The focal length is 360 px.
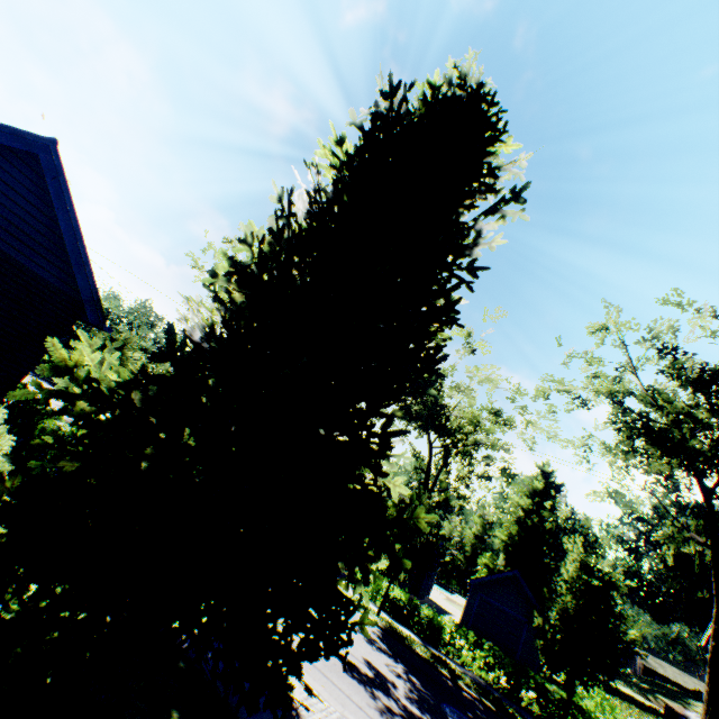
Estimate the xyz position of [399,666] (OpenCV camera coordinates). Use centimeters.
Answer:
(144, 1109, 1298)

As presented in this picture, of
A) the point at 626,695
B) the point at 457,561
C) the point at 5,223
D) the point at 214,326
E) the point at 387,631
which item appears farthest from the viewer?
the point at 457,561

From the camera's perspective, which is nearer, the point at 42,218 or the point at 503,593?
the point at 42,218

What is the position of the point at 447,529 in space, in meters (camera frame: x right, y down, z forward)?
(17.11, 33.02, 69.75)

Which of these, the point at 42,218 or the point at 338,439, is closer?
the point at 338,439

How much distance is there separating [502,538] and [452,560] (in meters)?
15.3

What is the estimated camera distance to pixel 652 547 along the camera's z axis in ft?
201

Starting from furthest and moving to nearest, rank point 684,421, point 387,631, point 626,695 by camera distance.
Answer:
point 626,695 > point 684,421 > point 387,631

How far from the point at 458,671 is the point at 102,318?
1956 centimetres

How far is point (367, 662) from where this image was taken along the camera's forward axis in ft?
38.8

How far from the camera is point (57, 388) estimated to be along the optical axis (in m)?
4.62

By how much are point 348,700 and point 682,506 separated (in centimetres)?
7707

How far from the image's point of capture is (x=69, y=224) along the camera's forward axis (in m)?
7.52

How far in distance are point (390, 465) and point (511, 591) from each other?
85.8ft

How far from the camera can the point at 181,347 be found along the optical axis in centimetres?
400

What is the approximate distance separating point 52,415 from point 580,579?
21.9 m

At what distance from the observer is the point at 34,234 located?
7.50 metres

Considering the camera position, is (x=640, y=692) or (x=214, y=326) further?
(x=640, y=692)

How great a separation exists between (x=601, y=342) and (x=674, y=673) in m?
94.0

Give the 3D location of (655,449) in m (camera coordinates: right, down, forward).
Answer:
(16.07, 4.91, 19.52)

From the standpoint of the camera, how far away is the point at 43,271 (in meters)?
7.74

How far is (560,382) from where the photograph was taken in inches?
1039

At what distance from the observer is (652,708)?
36500 mm
